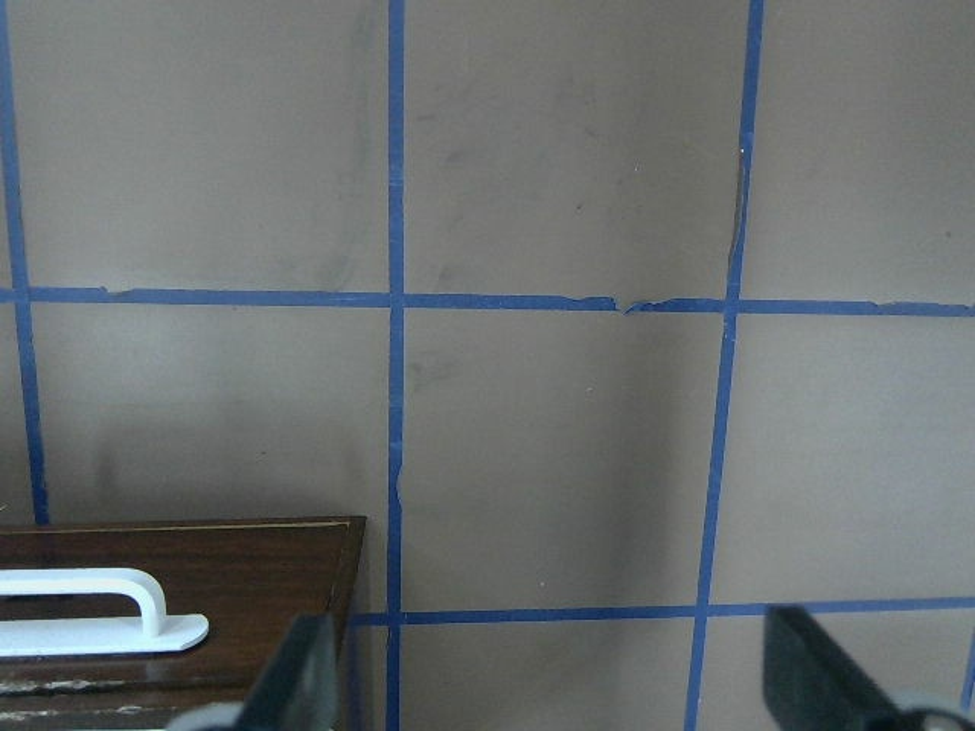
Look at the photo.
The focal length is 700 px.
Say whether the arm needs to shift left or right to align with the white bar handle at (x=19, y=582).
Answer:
left
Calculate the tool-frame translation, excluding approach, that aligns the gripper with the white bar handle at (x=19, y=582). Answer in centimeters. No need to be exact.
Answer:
24 centimetres left, then 6 centimetres down
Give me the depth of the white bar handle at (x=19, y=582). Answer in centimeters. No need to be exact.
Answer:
approximately 33 centimetres
